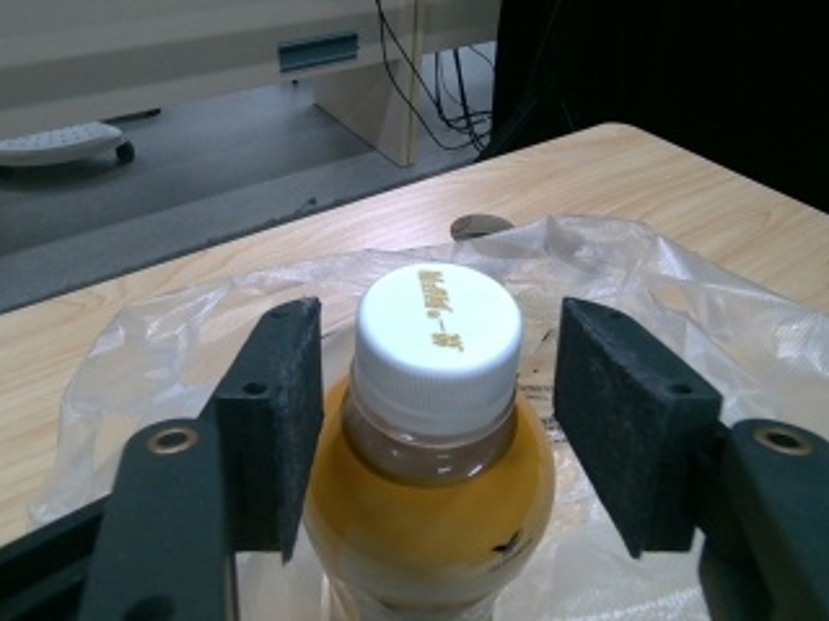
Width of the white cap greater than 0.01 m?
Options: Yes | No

Yes

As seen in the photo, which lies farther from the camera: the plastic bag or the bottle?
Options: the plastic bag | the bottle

the plastic bag

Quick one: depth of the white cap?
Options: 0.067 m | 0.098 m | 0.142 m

0.098 m

